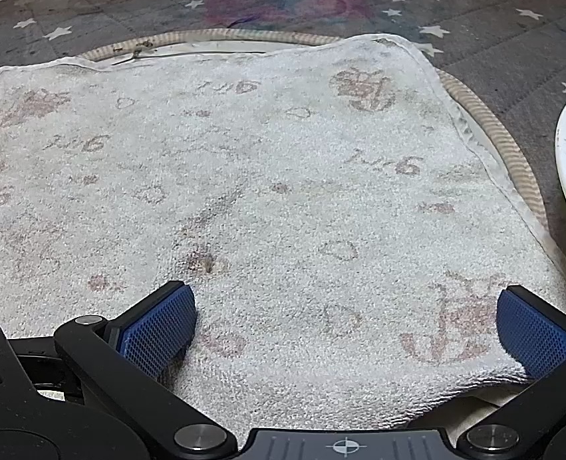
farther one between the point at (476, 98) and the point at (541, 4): point at (541, 4)
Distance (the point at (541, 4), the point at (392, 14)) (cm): 18.2
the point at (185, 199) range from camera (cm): 20.5
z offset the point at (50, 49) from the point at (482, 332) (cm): 17.1
